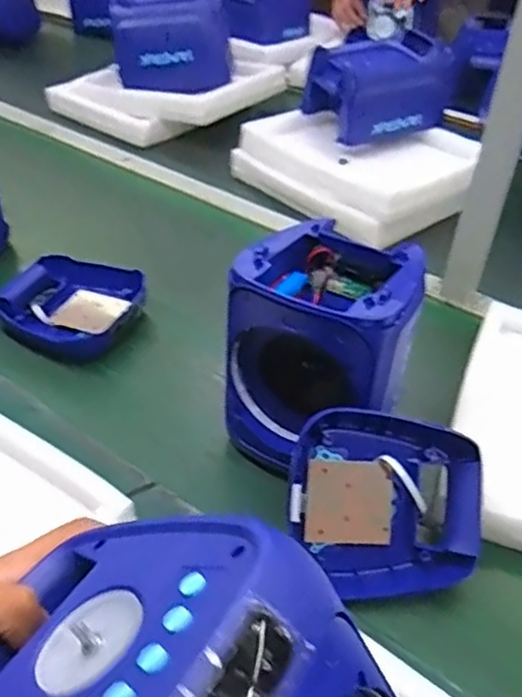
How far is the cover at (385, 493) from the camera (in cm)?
61.0
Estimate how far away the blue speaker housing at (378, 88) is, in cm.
118.1
